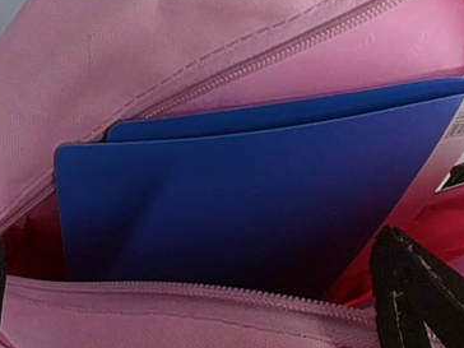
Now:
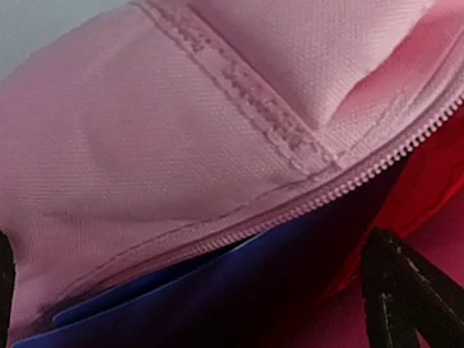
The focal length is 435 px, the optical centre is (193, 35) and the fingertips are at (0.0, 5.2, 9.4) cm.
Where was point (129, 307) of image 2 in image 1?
[178, 146]
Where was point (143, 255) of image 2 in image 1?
[209, 69]
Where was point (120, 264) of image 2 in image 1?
[184, 80]
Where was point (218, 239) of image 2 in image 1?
[279, 51]
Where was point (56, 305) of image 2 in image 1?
[113, 123]
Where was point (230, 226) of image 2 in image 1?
[294, 36]
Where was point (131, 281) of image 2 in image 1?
[184, 115]
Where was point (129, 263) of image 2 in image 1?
[192, 79]
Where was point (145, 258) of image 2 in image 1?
[210, 73]
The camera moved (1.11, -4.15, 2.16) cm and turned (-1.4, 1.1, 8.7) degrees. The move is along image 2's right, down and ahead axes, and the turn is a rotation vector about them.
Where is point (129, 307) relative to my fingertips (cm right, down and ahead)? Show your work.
Same point in image 1: (178, 146)
Lens distortion: too large to triangulate
Estimated depth ~ 9.3 cm
Right of the camera ~ -1.6 cm
Down from the camera ~ 6.8 cm
Offset = (right, down, depth) - fingertips = (-1.6, 6.8, 9.3) - (0.0, 5.2, 9.4) = (-1.6, 1.6, -0.1) cm
If I closed now, would that point be between the fingertips? maybe
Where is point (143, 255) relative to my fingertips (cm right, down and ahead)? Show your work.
Same point in image 1: (209, 69)
Lens distortion: too large to triangulate
Estimated depth ~ 8.0 cm
Right of the camera ~ -1.0 cm
Down from the camera ~ 4.4 cm
Offset = (right, down, depth) - fingertips = (-1.0, 4.4, 8.0) - (0.0, 5.2, 9.4) = (-1.0, -0.8, -1.4) cm
If I closed now, would that point be between the fingertips? maybe
